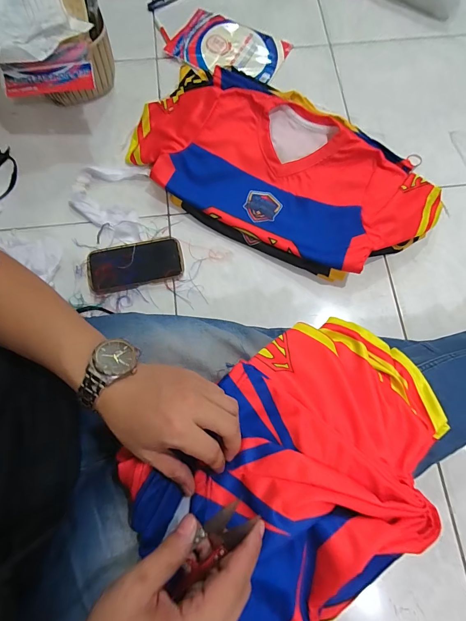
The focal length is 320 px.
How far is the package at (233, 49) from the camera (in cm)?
75.5
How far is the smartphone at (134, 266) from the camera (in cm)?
59.7
